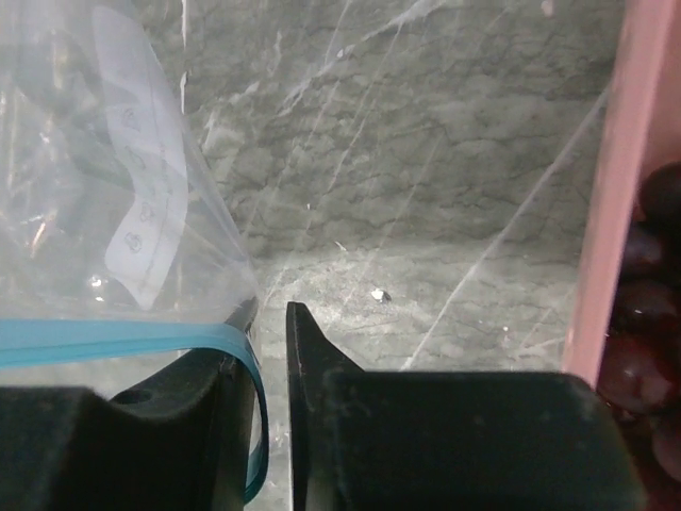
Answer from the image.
With the gripper as reference, the pink basket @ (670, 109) sits to the right.
Depth-wise, along the approach, the pink basket lies in front of the fingers by 5.5 cm.
